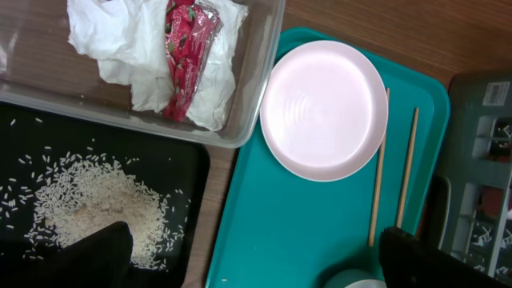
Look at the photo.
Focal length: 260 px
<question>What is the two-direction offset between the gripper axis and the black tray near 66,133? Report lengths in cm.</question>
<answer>left by 21.6 centimeters and down by 4.5 centimeters</answer>
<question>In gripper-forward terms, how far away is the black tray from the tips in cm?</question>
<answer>19.8 centimeters</answer>
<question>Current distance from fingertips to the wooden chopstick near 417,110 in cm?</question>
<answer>40.5 centimeters</answer>
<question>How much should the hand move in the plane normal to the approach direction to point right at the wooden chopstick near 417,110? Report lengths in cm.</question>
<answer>right by 24.9 centimeters and down by 5.7 centimeters</answer>
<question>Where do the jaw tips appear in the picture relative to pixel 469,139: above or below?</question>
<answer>below</answer>
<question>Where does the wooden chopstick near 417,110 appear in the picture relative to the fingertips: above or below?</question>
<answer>above</answer>
